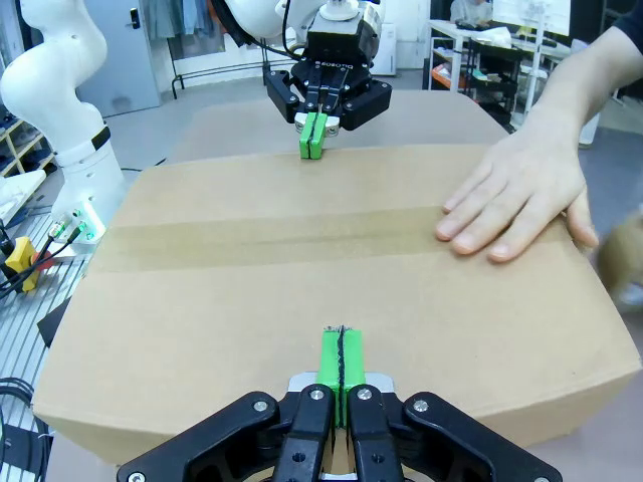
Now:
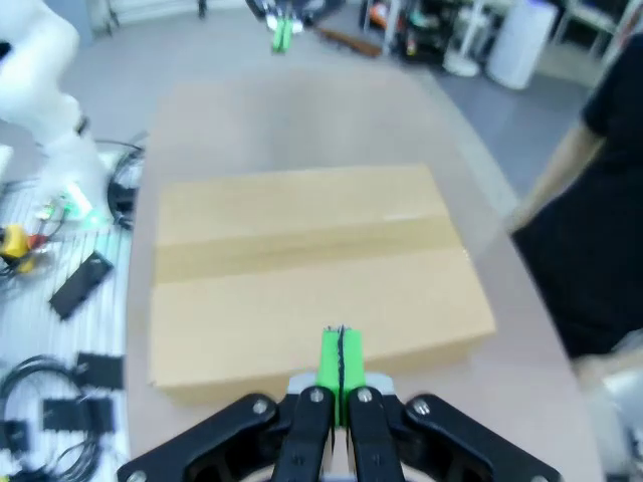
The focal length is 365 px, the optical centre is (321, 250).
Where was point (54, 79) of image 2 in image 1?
[72, 81]
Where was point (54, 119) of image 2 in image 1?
[66, 122]
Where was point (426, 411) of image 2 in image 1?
on the gripper
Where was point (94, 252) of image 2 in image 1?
hidden
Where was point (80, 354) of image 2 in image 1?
hidden
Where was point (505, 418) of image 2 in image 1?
out of view
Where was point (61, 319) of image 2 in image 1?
[45, 346]
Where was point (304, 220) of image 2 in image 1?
[319, 200]
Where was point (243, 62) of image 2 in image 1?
hidden
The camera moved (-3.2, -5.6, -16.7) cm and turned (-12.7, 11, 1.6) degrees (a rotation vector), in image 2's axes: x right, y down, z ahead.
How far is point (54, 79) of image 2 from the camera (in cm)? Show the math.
Match in image 1: (72, 81)
Lens distortion: too large to triangulate
Depth by eye ~ 45.3 cm
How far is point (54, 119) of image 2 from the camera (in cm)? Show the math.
Match in image 1: (66, 122)
Lens distortion: too large to triangulate
Depth by eye ~ 49.3 cm
